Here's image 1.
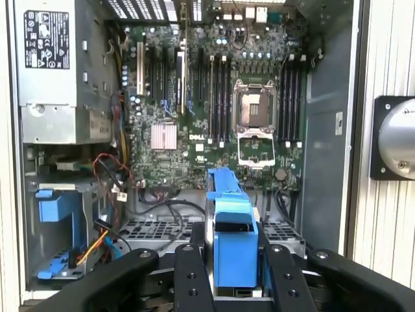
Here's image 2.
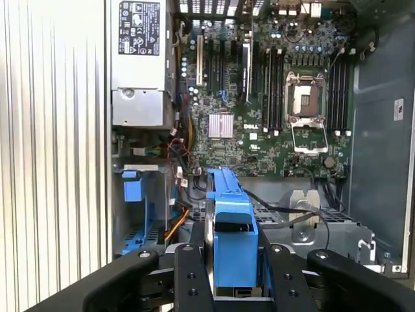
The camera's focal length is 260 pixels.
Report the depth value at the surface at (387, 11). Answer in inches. 15.5
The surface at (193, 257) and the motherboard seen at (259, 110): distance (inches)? 15.7
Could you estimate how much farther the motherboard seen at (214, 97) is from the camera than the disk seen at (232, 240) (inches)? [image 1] 12.6
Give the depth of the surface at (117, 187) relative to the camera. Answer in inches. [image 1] 15.4
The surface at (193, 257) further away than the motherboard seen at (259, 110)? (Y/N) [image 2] N
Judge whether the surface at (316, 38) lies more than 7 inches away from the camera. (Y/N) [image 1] Y
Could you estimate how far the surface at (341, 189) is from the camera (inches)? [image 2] 19.8
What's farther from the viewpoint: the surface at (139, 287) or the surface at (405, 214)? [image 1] surface at (405, 214)
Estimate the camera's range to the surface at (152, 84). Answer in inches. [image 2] 12.5
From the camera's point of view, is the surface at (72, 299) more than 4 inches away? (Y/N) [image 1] N
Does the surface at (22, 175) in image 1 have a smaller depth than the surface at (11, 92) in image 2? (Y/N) Y
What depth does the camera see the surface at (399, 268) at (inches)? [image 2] 13.9
